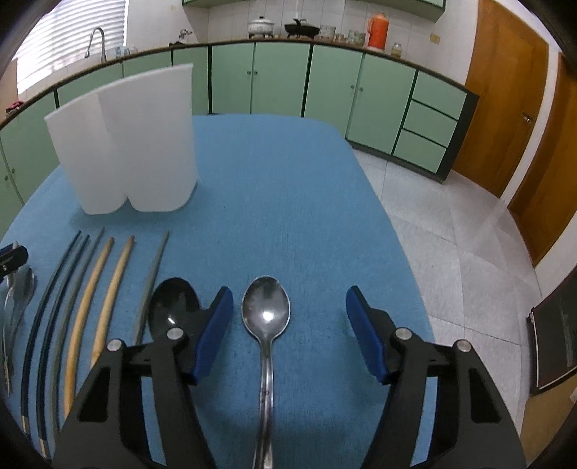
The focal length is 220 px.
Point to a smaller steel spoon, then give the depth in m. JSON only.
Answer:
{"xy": [265, 310], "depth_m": 0.120}

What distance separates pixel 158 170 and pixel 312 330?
0.159m

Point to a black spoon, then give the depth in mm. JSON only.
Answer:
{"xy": [173, 307], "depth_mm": 107}

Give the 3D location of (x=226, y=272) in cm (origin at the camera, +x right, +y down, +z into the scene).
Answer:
(-4.2, 2.3, 14.1)

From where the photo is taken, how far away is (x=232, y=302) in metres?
0.115

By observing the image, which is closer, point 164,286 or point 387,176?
point 164,286

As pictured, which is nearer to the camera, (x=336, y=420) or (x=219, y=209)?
(x=336, y=420)

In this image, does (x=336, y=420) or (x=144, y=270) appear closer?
(x=336, y=420)

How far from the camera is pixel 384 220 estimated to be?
0.635 feet

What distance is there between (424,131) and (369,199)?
1448 mm

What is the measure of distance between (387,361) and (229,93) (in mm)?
2075

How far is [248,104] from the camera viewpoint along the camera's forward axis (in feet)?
5.266

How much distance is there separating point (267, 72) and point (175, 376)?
1842 millimetres

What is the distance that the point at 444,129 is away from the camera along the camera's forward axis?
1100 mm

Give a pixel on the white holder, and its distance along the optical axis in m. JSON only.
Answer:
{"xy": [133, 152], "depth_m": 0.127}

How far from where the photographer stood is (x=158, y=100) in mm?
108

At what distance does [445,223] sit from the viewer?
1.056m

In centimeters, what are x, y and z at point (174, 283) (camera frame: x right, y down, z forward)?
(-6.8, 2.7, 11.5)

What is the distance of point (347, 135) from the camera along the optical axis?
147.8 cm

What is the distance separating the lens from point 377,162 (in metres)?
1.418
